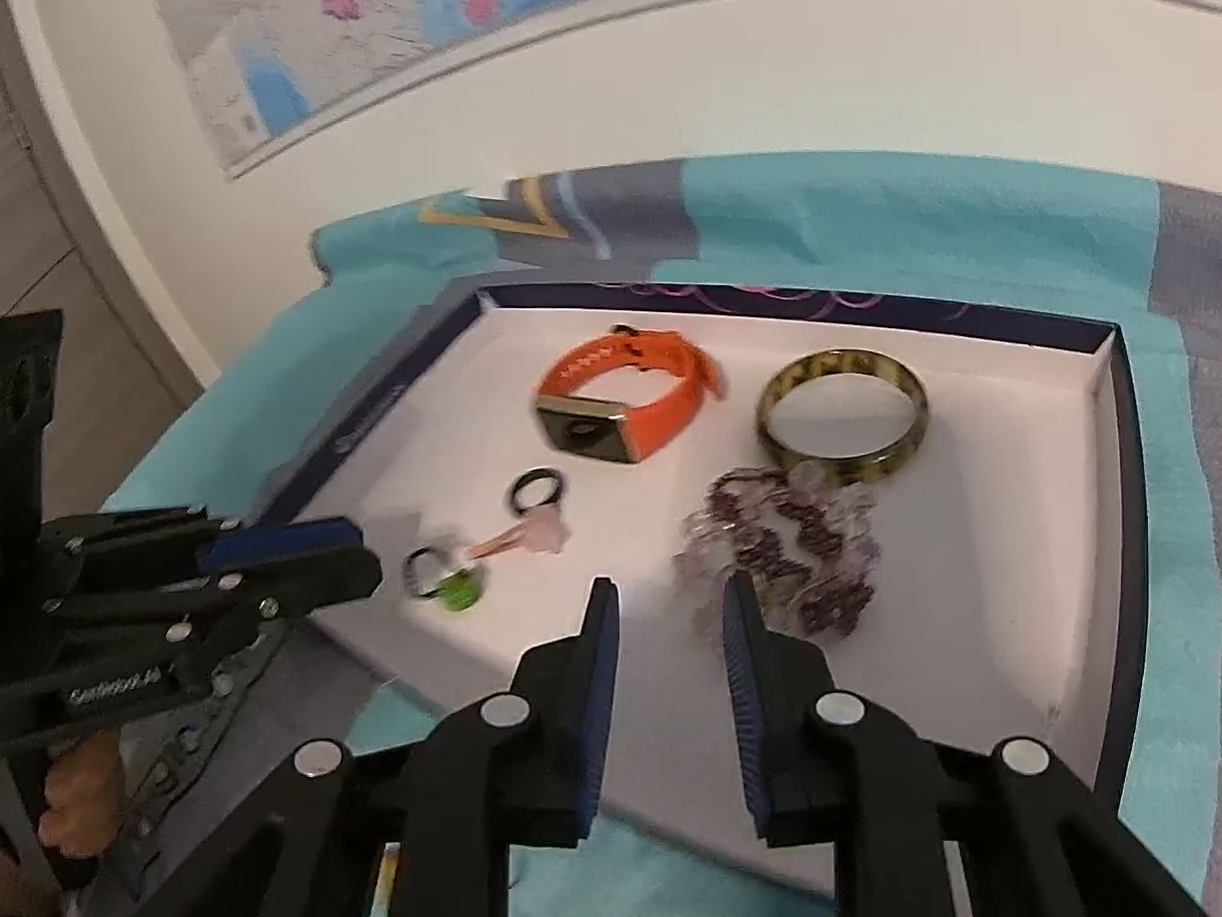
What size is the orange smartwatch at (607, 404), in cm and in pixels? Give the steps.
Real size ≈ 6.7 cm
Opposite edges: (552, 444), (692, 344)
Apparent size = sqrt((692 - 552)^2 + (444 - 344)^2) = 172 px
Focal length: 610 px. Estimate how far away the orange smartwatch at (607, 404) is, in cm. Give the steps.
Depth = focal length * real size / apparent size = 610 * 6.7 / 172 = 23.8 cm
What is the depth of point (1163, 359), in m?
0.18
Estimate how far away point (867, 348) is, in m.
0.22
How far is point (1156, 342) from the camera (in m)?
0.18
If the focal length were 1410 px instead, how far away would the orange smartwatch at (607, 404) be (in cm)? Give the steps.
Depth = focal length * real size / apparent size = 1410 * 6.7 / 172 = 54.9 cm
